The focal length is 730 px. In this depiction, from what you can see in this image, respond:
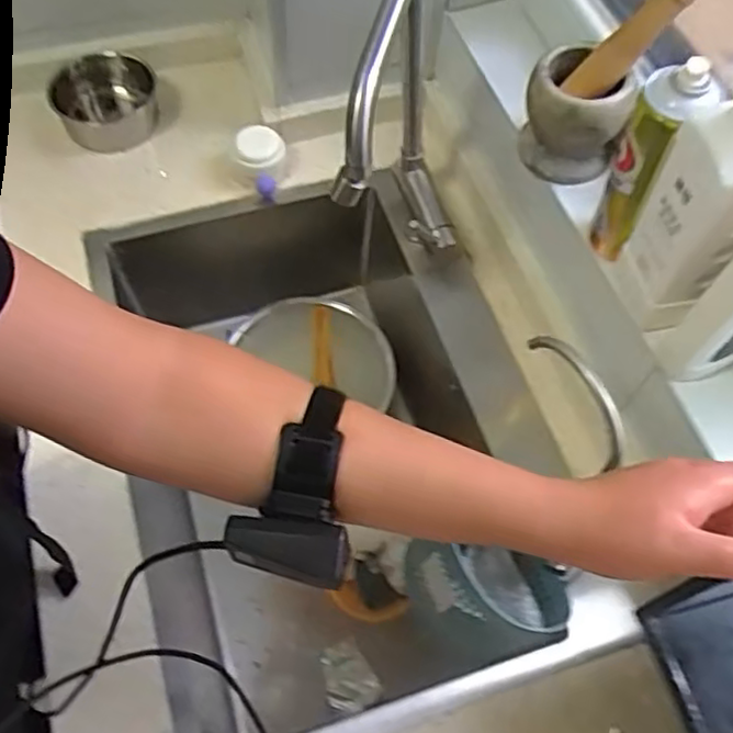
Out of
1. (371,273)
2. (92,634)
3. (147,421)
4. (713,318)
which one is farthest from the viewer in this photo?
(371,273)

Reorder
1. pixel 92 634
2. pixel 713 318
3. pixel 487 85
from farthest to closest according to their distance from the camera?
pixel 487 85 > pixel 92 634 > pixel 713 318

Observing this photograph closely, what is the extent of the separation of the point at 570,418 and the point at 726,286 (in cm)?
26.4

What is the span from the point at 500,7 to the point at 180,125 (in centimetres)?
44.0

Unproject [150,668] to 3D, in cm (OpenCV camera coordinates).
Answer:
(-20.0, 28.1, 67.7)

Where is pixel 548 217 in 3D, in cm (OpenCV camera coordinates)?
(20.1, -16.4, 80.6)

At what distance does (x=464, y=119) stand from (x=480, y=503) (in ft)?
2.176

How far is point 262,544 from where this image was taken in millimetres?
411

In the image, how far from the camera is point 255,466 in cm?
41.9

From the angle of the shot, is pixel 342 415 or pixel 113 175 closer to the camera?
pixel 342 415

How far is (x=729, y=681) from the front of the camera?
21.66 inches

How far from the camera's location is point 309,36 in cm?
113.3

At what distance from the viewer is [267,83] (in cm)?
94.7

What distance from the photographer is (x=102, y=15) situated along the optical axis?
37.14 inches

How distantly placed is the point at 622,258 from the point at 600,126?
0.428 ft

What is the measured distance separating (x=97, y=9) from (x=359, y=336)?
541mm

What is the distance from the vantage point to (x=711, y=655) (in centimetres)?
55.9

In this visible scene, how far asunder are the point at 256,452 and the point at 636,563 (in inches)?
8.55

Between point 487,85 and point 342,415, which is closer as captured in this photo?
point 342,415

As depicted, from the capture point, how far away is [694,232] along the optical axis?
23.46 inches

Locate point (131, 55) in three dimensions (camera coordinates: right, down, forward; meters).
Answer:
(-0.318, -0.420, 0.984)

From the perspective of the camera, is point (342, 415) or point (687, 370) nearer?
point (342, 415)

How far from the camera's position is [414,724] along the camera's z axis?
0.656m
